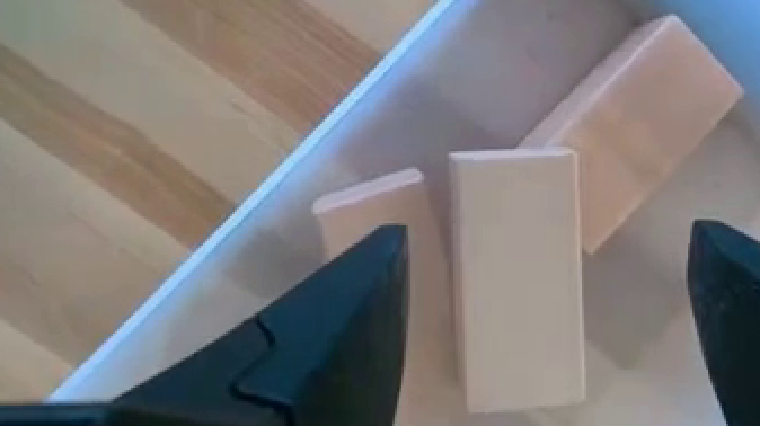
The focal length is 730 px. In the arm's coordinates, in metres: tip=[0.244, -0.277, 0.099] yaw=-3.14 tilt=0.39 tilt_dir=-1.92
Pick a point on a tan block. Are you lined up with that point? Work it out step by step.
Tan block: at (515, 185)
Going straight down, the gripper lands at: (493, 207)
Gap right in the image: about 0.005 m
Gap up in the image: about 0.005 m
Image right, in the arm's axes = (cos(yaw), sin(yaw)) = (cos(-3.14), sin(-3.14)) = (-1.000, -0.002)
Image up, in the arm's axes = (-sin(yaw), cos(yaw)) = (0.002, -1.000)
Move = gap right * image right + gap up * image up = 0.005 * (-1.000, -0.002) + 0.005 * (0.002, -1.000) = (-0.005, -0.005) m
Goal = tip + move = (0.244, -0.277) + (-0.005, -0.005) = (0.239, -0.282) m
Length of the move = sqrt((-0.005)^2 + (-0.005)^2) = 0.007 m
Lined up (within 0.02 m)? 0.007 < 0.02, so yes
